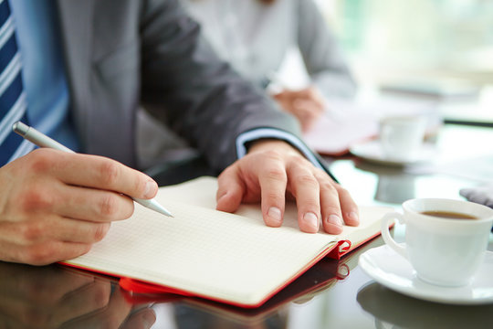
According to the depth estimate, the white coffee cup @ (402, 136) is 112 cm from the camera.
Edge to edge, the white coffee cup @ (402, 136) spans 8 cm.
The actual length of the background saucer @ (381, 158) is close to 13 cm.
